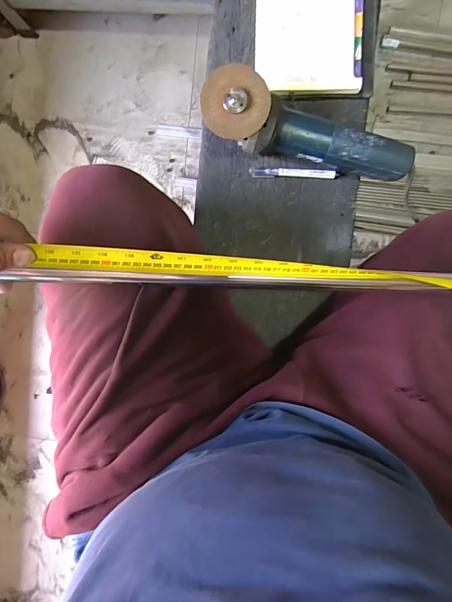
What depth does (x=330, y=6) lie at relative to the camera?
485mm

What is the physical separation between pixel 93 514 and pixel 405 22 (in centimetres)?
116.5

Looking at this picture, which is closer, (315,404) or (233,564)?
(233,564)

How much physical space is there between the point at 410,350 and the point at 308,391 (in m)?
0.126

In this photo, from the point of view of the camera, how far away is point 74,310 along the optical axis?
13.80 inches

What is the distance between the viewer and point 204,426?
0.360 meters

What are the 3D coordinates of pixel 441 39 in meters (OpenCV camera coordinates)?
(0.528, -0.639, 0.846)

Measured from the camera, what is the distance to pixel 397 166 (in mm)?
472

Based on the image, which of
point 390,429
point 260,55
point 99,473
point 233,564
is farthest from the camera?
point 260,55

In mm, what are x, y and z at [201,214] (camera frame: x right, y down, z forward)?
(-39, -136, 546)

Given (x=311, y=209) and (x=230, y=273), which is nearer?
(x=230, y=273)

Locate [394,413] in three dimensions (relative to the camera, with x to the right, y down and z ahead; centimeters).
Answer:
(18.5, 12.4, 38.0)

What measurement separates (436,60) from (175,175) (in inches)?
28.01

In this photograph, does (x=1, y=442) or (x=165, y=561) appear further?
(x=1, y=442)

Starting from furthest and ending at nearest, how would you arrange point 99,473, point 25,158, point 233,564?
point 25,158
point 99,473
point 233,564

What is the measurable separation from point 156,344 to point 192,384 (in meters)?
0.059

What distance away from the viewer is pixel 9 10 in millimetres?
799

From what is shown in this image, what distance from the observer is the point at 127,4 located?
75.2 centimetres

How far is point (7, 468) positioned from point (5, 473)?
19 millimetres

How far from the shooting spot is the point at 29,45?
2.924ft

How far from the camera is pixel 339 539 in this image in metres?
0.238

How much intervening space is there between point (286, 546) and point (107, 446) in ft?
0.638

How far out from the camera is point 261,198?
0.539 meters
